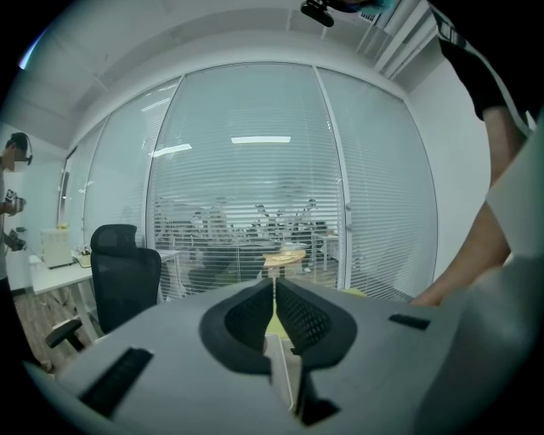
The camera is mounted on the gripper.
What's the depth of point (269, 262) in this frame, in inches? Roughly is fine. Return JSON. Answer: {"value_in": 23}
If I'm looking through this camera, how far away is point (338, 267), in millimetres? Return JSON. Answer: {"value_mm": 588}
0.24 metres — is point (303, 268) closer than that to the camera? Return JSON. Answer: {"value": false}
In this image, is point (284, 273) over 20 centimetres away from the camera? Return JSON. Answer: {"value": true}
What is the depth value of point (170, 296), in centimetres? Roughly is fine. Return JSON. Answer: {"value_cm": 56}
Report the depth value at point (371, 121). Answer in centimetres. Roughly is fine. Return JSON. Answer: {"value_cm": 63}
